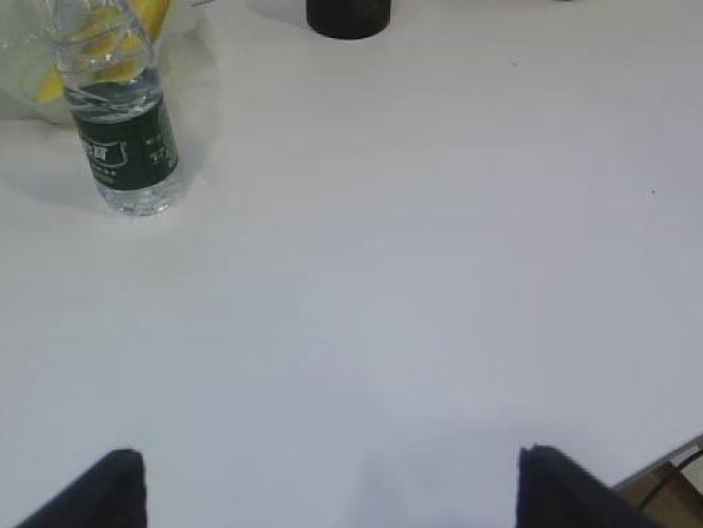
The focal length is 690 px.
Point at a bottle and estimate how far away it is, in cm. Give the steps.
Pixel: (101, 45)
Edges: (73, 114), (161, 93)
Size in the image = √((161 − 73)² + (114 − 93)²) = 90 px
True size ≈ 5.6 cm
Distance = focal length × true size ÷ size in the image = 690 × 5.6 ÷ 90 = 42.9 cm
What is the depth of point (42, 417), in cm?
39.2
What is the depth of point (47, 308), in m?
0.442
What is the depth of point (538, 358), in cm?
41.3
